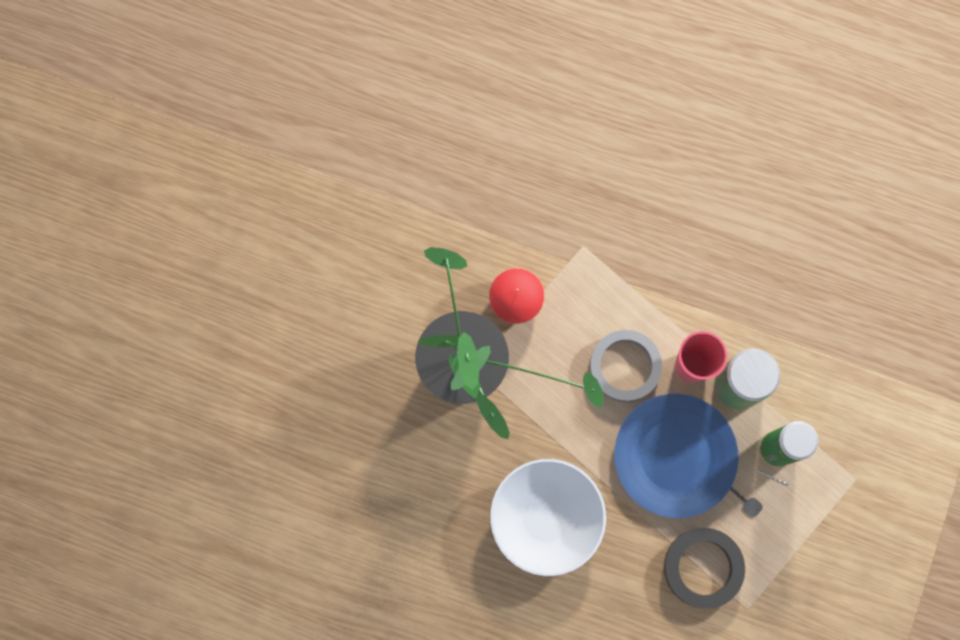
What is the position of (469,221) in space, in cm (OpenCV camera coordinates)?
(-2.3, -21.6, 287.1)

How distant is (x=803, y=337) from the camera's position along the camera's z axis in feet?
9.266

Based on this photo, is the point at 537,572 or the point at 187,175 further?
the point at 187,175

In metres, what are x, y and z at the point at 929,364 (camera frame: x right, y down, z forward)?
(0.966, 0.096, 2.814)

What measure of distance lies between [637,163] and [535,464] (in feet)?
3.928

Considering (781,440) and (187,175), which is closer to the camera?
(781,440)

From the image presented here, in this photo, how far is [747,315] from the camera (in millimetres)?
2833

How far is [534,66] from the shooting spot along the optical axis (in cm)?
293.6

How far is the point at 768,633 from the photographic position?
1.866 meters

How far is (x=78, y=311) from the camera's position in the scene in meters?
1.950

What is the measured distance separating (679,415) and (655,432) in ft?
0.141

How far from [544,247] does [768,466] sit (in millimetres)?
1059

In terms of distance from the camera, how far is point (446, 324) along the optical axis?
5.992ft

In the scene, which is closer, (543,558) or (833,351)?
(543,558)

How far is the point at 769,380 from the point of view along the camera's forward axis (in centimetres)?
182.0

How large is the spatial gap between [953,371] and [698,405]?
3.742 feet

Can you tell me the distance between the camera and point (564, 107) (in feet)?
9.574
